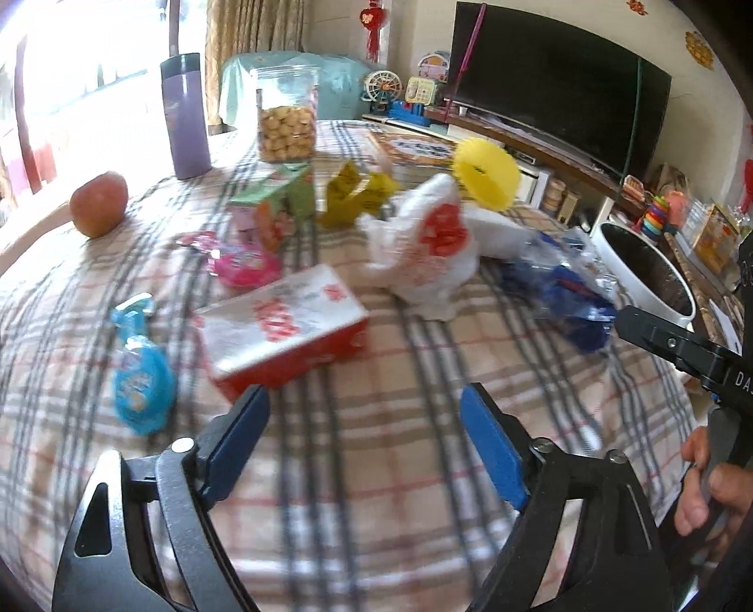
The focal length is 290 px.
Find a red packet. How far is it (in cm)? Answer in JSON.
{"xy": [265, 336], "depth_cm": 13.6}
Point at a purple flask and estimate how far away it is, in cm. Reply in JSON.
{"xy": [181, 96], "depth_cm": 25.5}
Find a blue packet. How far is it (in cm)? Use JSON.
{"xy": [145, 381], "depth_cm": 12.3}
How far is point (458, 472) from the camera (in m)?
0.121
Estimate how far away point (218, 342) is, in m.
0.130
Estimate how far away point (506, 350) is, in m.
0.172
